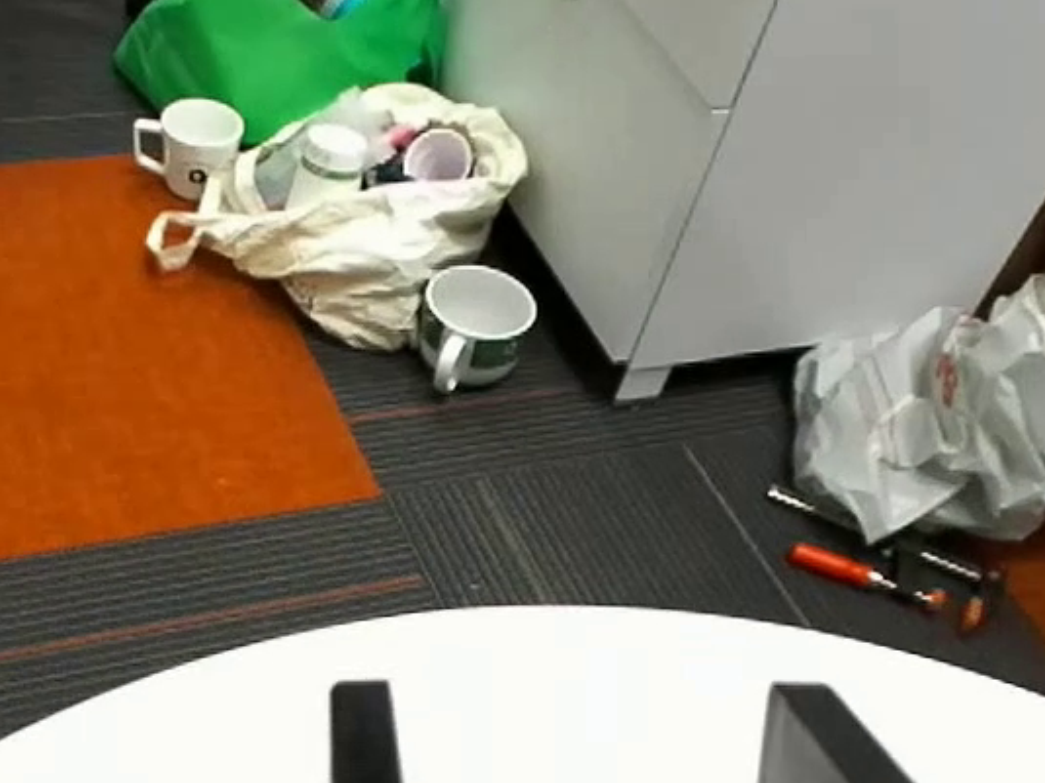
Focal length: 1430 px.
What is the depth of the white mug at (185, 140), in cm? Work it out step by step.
Real span ≈ 10.4 cm
Edge pixels: (158, 175), (217, 102)
Span in pixels = √((217 - 158)² + (175 - 102)²) = 94 px
Distance = focal length × real span / span in pixels = 1430 × 10.4 / 94 = 158.2 cm
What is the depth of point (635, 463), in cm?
147.3
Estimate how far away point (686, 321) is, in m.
1.451
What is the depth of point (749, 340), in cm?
150.6
